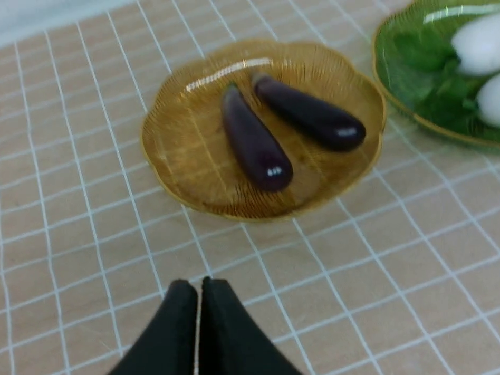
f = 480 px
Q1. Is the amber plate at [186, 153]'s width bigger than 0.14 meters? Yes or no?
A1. yes

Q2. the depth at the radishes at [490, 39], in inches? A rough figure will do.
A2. approx. 19 inches

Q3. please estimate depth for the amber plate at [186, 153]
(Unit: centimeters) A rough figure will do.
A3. approx. 53 centimeters

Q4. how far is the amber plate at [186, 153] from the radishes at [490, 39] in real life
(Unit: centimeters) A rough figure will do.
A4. approx. 33 centimeters

